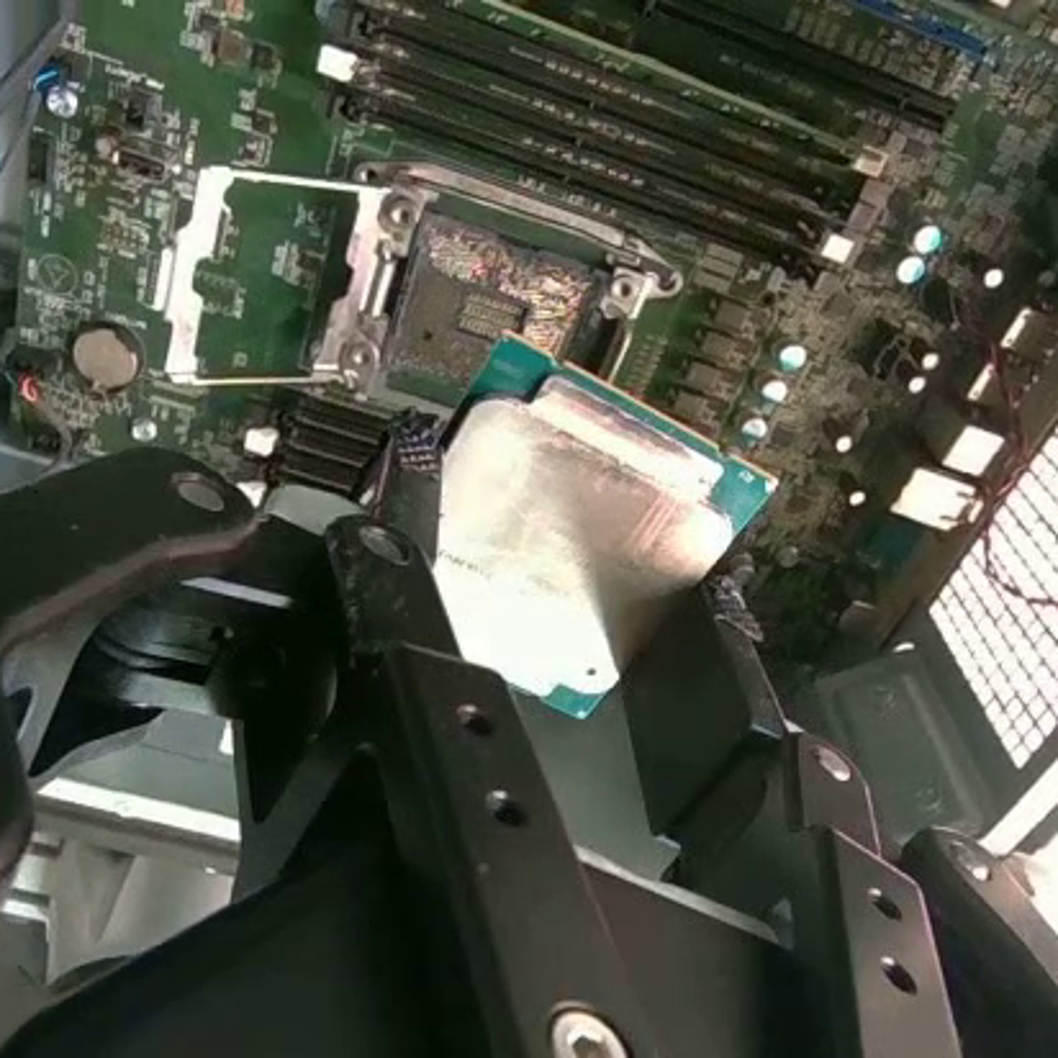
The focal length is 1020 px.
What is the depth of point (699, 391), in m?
0.33
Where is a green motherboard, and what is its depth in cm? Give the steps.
Position in the image: (756, 211)
Opposite edges: (19, 328), (1000, 328)
Size in the image = 1000 − 19 = 981 px
True size ≈ 30.5 cm
Distance from the camera = focal length × true size / size in the image = 1020 × 30.5 / 981 = 31.7 cm
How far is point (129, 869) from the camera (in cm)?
43.4
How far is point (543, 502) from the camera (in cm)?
14.1
